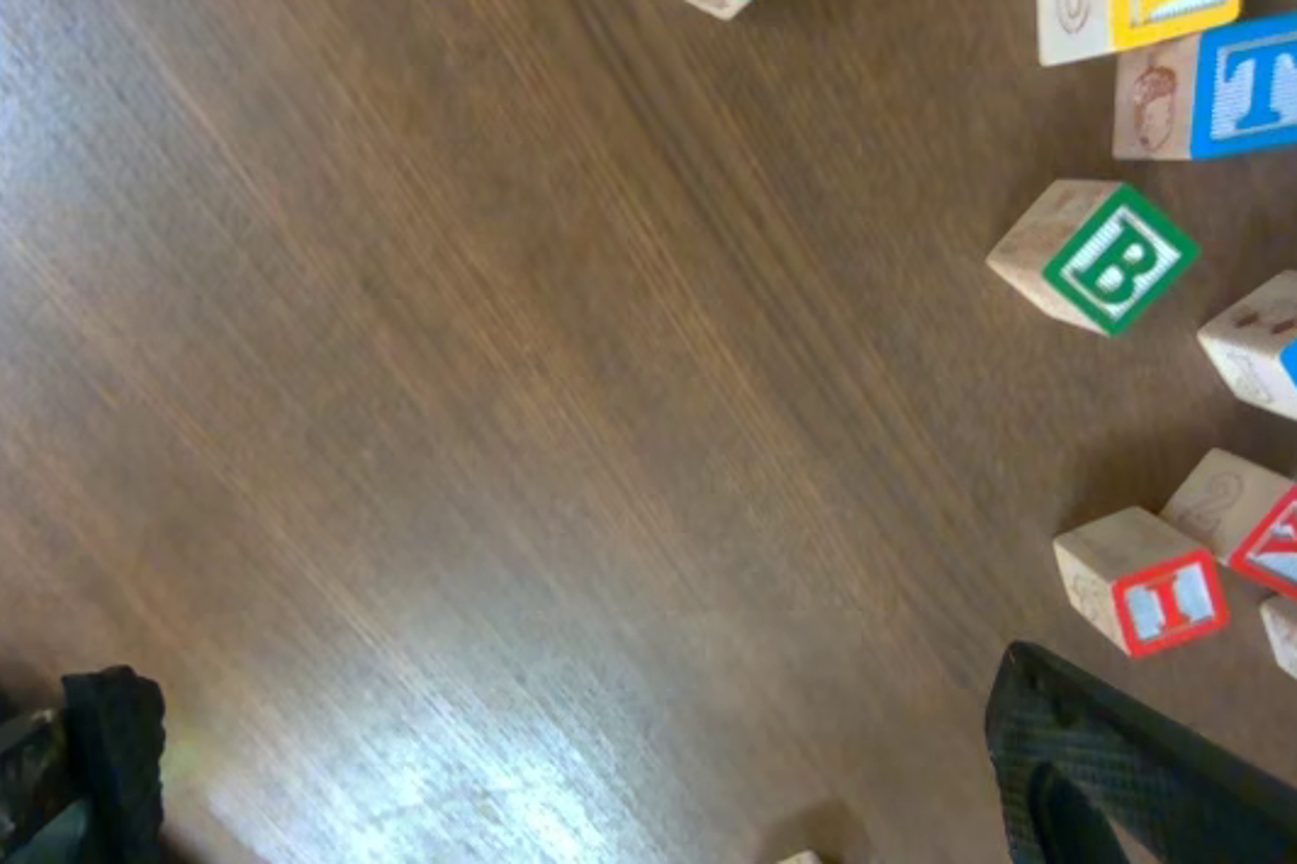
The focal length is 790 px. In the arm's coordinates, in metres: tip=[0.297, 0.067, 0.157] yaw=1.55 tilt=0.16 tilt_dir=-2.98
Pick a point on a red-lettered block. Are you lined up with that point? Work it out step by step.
Red-lettered block: pixel (1283, 556)
Where the gripper would land: (564, 376)
Offset right in the image ≈ 0.218 m
Offset up in the image ≈ -0.044 m
Image right, in the arm's axes = (cos(yaw), sin(yaw)) = (cos(1.55), sin(1.55)) = (0.021, 1.000)
Image up, in the arm's axes = (-sin(yaw), cos(yaw)) = (-1.000, 0.021)
Move = offset right × image right + offset up × image up = 0.218 × (0.021, 1.000) + (-0.044) × (-1.000, 0.021) = (0.049, 0.217) m
Target = tip + move = (0.297, 0.067) + (0.049, 0.217) = (0.346, 0.284) m
Distance to move = √(0.049² + 0.217²) = 0.222 m
Lined up (within 0.02 m)? 0.222 ≥ 0.02, so no
